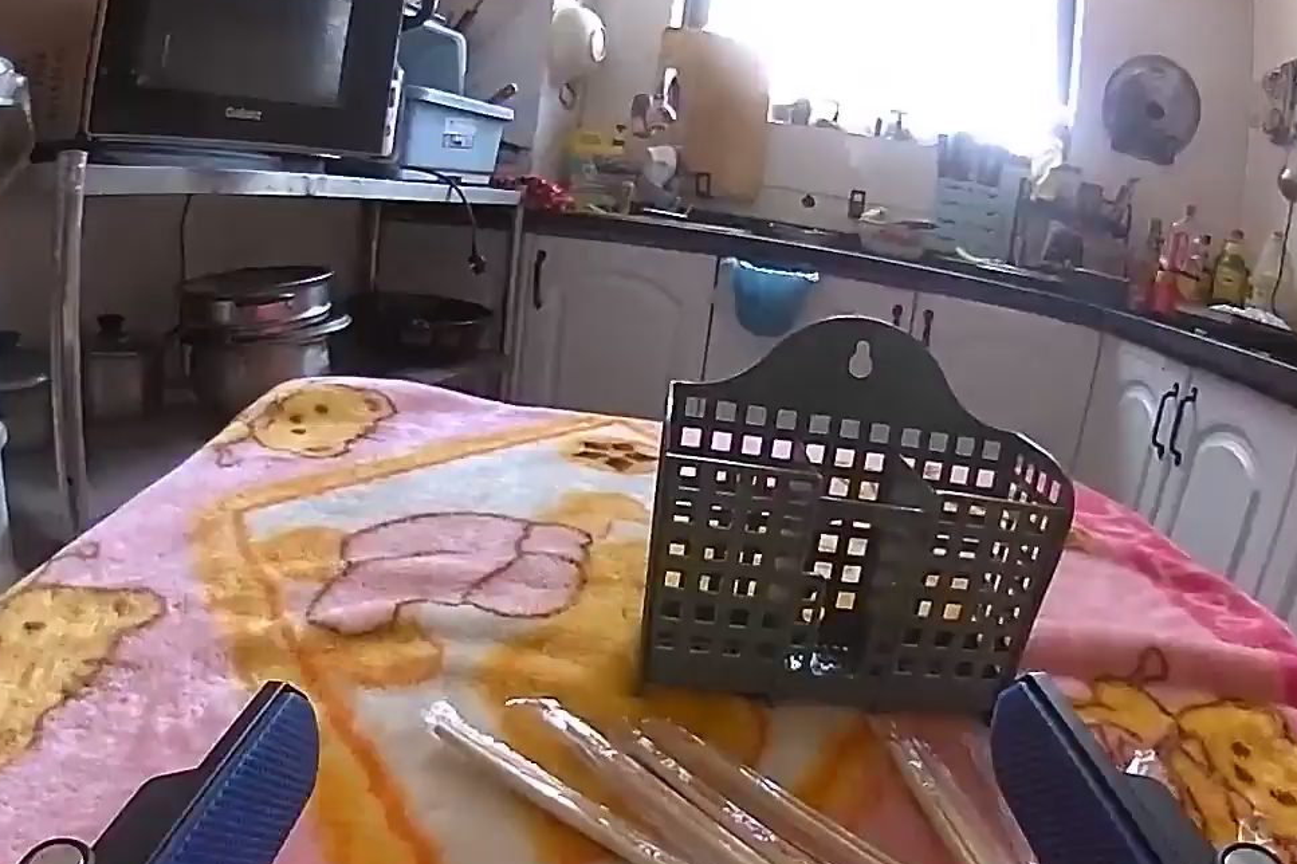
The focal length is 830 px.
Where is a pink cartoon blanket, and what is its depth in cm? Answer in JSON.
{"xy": [378, 545], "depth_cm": 44.8}
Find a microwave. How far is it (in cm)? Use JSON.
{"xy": [156, 0], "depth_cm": 62.7}
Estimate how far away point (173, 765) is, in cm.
25.0
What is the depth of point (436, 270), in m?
1.79
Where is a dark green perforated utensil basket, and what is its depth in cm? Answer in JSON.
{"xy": [848, 540], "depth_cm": 33.2}
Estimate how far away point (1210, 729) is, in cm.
34.2
